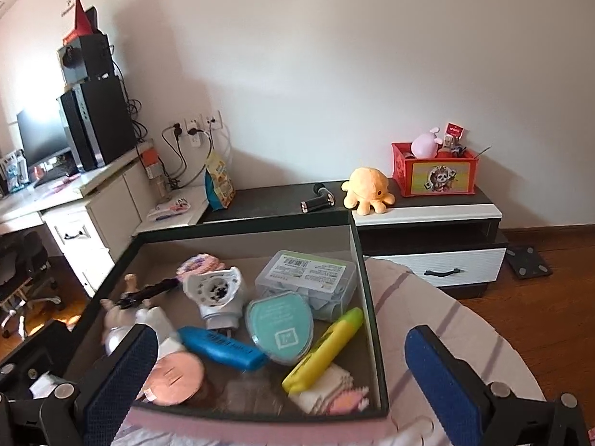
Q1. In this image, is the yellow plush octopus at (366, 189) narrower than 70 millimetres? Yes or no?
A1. No.

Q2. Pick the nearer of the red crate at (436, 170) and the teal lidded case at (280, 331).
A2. The teal lidded case.

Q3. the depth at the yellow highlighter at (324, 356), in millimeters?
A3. 202 millimetres.

